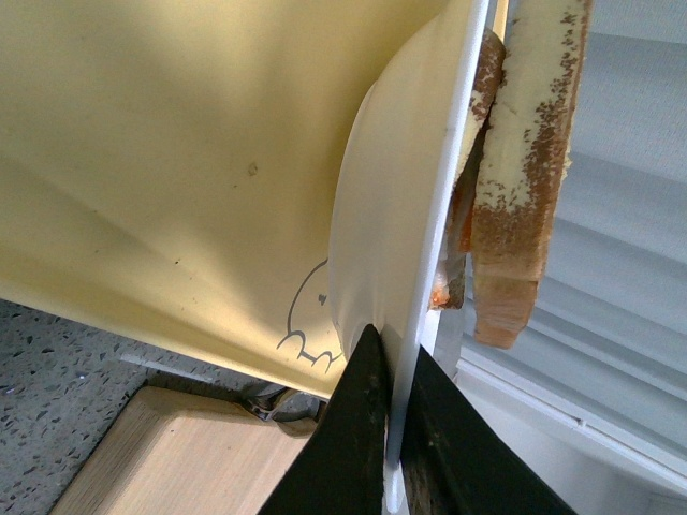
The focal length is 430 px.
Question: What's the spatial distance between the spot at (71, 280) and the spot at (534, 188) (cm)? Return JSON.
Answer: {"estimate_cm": 10.3}

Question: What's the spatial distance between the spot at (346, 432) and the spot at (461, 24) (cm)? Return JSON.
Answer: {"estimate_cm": 7.2}

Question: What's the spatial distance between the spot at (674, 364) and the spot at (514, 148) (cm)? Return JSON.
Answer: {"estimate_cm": 71.5}

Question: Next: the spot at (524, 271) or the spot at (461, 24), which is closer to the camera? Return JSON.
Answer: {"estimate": "spot at (461, 24)"}

